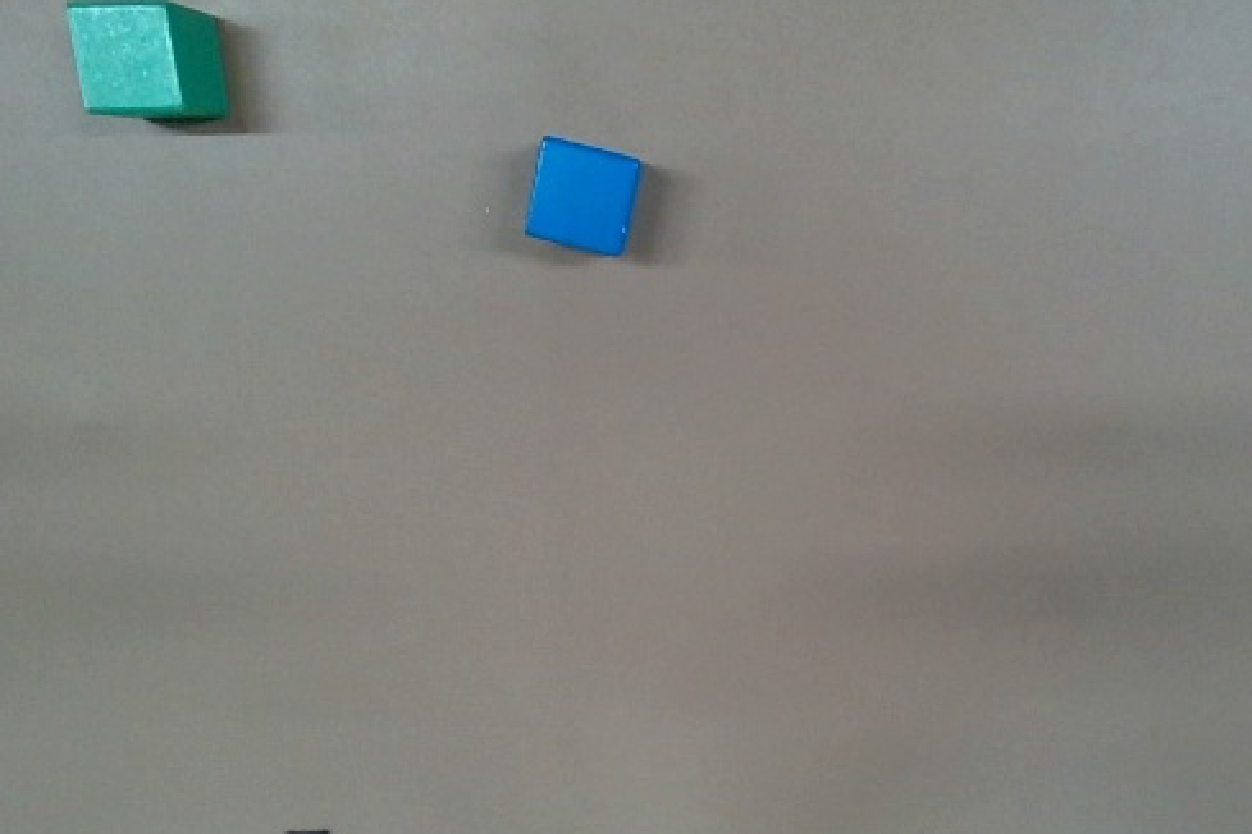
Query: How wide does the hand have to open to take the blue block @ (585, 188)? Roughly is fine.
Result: 5 centimetres.
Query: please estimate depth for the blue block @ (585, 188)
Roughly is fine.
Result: 49 centimetres.
